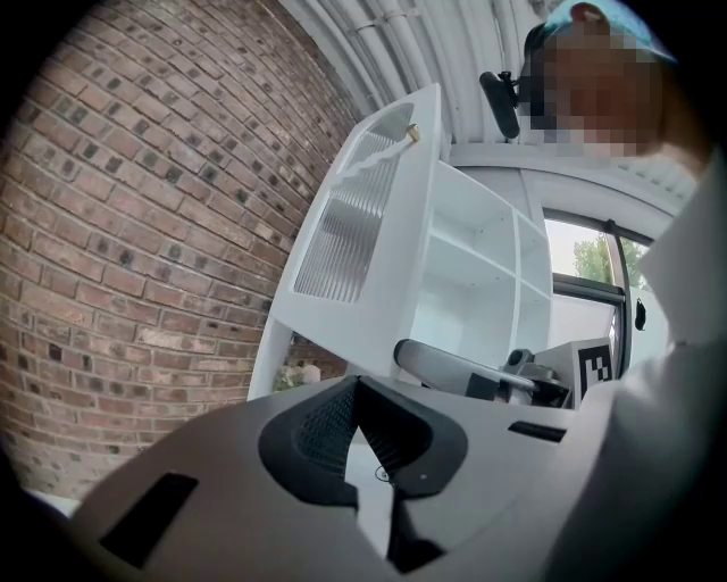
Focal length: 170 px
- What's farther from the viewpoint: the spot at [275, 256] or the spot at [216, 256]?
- The spot at [275, 256]
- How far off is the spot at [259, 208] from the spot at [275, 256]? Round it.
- About 17 cm
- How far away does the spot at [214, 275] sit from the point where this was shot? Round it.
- About 41 cm
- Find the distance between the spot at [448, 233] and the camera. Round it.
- About 73 cm
